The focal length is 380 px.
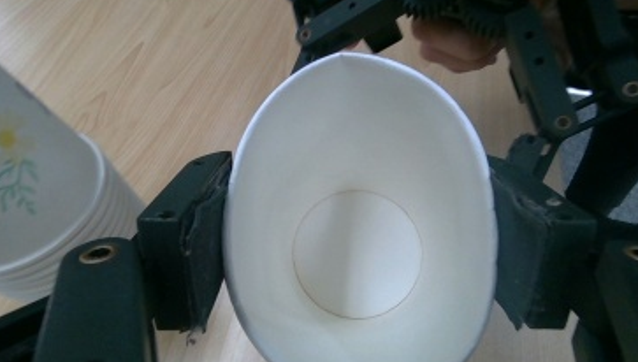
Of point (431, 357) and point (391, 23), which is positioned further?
point (391, 23)

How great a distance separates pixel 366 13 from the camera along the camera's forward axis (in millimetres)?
160

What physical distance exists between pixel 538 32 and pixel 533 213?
0.320 feet

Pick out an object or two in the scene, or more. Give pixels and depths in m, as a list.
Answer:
- cup (357, 238): 0.128 m

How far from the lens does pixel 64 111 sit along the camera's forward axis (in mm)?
332

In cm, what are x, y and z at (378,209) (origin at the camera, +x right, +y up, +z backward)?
(2.0, -1.0, -12.6)

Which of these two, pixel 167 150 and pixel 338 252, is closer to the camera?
pixel 338 252

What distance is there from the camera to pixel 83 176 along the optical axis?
0.157 m

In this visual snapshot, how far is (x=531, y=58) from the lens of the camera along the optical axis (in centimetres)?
13.8

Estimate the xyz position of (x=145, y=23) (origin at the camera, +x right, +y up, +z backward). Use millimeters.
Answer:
(-180, 163, -398)

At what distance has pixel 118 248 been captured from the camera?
71mm

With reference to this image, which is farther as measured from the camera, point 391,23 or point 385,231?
point 391,23

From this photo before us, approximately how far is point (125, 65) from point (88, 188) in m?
0.246

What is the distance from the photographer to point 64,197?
5.80 inches

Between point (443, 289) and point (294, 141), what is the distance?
2.14 inches

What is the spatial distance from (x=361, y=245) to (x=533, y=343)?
0.501 ft

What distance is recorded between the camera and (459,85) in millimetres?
324

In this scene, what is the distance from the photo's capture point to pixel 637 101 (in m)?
0.129
